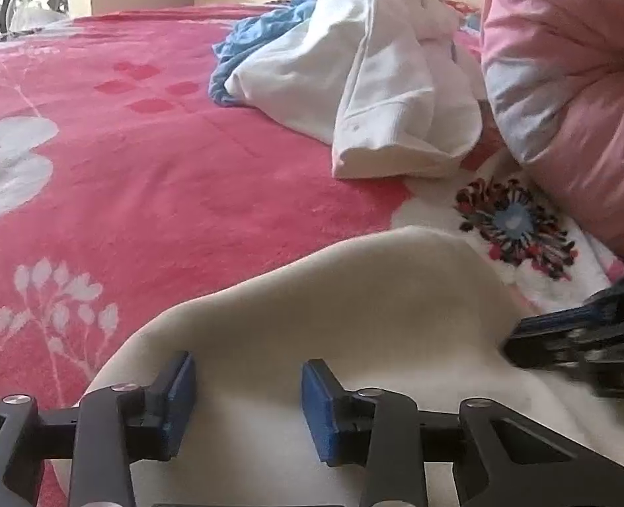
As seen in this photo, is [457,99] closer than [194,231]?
No

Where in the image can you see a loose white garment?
[379, 85]

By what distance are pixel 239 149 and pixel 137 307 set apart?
0.197 meters

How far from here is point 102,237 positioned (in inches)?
10.97

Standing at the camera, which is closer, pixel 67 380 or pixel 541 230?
pixel 67 380

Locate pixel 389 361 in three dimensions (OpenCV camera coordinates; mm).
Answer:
(28, 38, 173)

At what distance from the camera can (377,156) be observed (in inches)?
14.19

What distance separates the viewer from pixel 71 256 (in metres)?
0.260

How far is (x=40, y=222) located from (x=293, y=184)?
180 millimetres

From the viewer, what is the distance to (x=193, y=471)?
0.128m

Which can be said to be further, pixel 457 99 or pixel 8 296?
pixel 457 99

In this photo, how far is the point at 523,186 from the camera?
0.415 metres

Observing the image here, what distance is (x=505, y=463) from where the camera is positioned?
0.239 ft

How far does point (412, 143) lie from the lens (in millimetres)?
360

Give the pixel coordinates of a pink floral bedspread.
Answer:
(114,151)

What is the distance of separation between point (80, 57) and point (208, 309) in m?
0.579

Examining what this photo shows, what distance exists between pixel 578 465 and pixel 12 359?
0.223m

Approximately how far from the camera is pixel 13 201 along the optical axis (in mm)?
298

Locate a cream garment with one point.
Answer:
(379,323)

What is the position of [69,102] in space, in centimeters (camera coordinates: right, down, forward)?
(-24.8, -15.9, 45.6)
